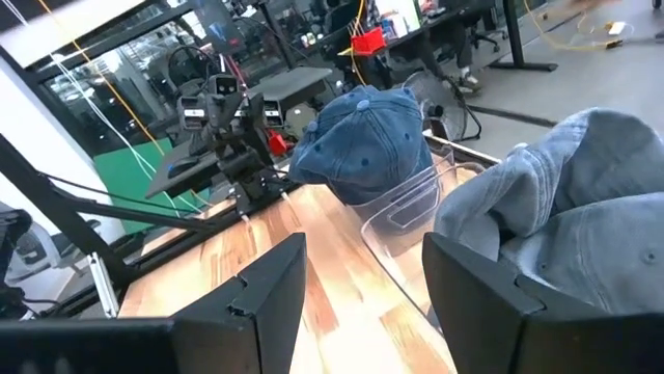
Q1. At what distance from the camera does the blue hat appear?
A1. That's 0.430 metres.

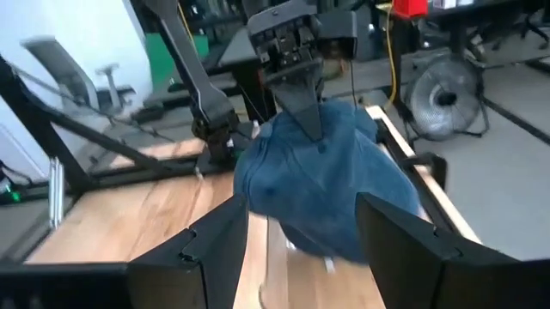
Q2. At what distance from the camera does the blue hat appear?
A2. That's 0.288 metres.

